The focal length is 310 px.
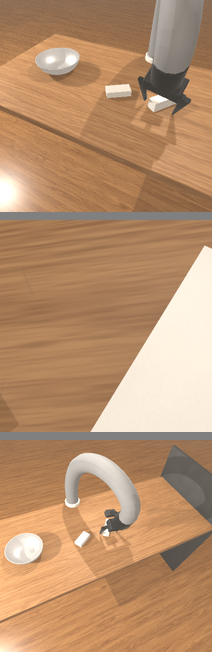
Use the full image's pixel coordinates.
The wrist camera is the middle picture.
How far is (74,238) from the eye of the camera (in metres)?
0.15

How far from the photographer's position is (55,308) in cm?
14.5

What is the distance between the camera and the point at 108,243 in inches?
5.88

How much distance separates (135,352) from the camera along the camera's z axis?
0.13 meters

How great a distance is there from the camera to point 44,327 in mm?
143

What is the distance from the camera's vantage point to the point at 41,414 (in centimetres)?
13.2

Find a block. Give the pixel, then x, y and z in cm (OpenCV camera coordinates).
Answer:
(182,384), at (2.2, 1.7, 9.0)

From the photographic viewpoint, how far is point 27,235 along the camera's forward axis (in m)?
0.16
